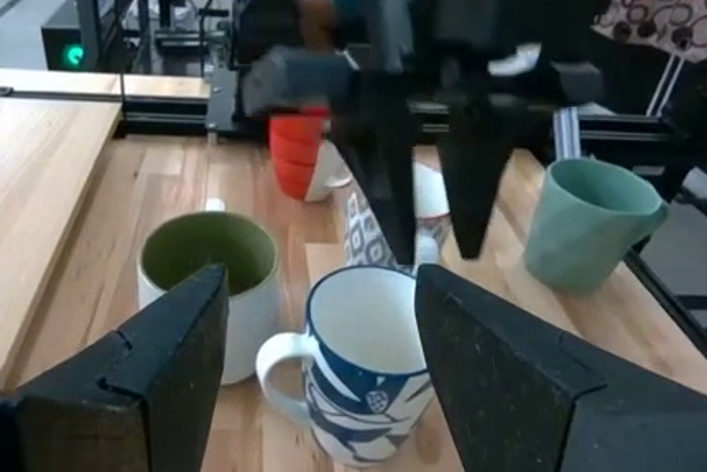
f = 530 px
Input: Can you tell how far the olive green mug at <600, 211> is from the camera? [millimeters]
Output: The depth is 416 mm.
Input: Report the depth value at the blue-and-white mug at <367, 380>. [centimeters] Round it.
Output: Maybe 27 cm.
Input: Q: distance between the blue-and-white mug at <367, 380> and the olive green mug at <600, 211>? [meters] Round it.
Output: Roughly 0.27 m in a straight line.
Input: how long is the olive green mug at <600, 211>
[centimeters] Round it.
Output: Roughly 12 cm.
